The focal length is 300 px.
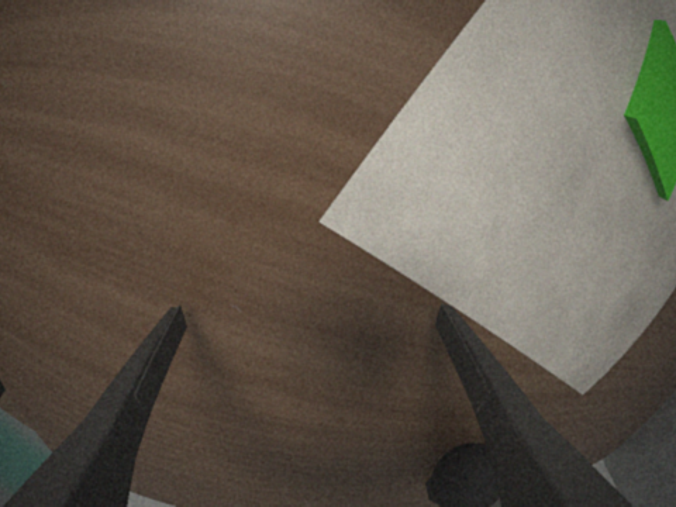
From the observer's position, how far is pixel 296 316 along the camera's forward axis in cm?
10.4

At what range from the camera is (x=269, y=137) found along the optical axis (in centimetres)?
7.5

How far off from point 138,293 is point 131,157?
0.051 metres

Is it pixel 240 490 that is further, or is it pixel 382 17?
pixel 240 490

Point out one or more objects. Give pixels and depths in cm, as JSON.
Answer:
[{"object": "ball", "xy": [465, 478], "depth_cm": 14.2}]

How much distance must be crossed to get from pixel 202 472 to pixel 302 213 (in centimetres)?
23.1

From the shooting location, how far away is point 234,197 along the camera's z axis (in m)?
0.082

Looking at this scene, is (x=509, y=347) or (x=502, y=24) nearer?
(x=502, y=24)

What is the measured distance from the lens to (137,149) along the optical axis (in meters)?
0.071

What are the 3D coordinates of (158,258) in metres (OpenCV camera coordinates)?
(-0.060, 0.002, 0.088)

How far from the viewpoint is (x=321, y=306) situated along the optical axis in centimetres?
10.3

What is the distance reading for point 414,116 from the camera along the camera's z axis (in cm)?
7.5

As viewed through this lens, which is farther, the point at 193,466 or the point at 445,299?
the point at 193,466

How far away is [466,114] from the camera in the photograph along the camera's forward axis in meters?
0.076

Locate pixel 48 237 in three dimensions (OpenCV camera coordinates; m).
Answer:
(-0.113, -0.006, 0.078)

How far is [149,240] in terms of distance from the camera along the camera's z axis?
0.279 ft

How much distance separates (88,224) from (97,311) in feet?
0.137

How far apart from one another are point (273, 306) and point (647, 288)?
0.239 metres
